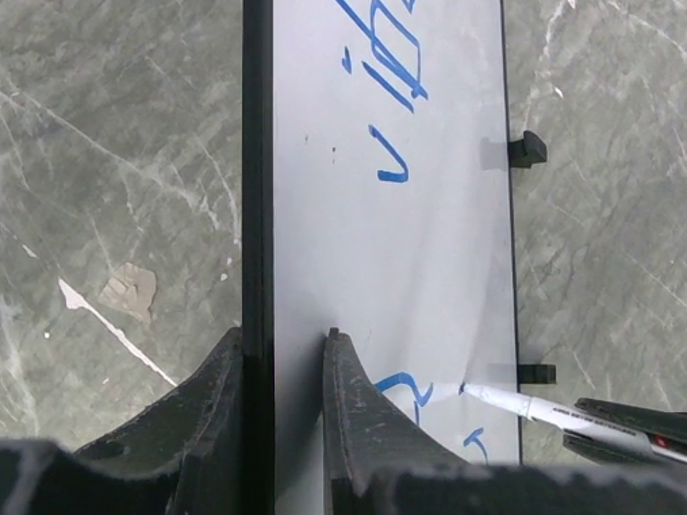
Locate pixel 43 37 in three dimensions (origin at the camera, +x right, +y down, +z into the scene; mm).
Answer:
(-189, -139, 362)

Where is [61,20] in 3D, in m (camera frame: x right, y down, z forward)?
(-0.180, -0.151, 0.366)

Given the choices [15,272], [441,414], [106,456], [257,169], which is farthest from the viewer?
[15,272]

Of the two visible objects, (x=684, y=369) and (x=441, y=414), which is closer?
(x=441, y=414)

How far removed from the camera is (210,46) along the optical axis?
1.267 feet

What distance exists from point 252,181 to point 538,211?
0.338 meters

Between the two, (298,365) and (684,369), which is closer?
(298,365)

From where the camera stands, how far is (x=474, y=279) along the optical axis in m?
0.303

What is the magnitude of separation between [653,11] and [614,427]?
38.6 cm

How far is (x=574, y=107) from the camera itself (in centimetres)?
44.4

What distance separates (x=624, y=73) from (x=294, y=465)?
17.44 inches

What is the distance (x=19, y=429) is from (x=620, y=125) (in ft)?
1.517

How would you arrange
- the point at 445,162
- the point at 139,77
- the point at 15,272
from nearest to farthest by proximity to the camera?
1. the point at 445,162
2. the point at 15,272
3. the point at 139,77

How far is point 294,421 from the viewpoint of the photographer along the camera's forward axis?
0.128 meters

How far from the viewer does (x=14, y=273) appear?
13.36 inches

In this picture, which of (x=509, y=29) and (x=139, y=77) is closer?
(x=139, y=77)

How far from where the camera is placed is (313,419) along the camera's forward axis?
13.7 centimetres

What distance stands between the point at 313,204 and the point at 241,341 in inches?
1.66

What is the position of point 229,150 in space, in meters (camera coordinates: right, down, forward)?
(-0.075, -0.070, 0.380)

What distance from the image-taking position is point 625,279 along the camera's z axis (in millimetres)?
434

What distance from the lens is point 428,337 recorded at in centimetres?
22.6

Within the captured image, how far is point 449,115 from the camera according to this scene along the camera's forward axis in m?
0.278

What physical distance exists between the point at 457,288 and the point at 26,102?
0.936 ft
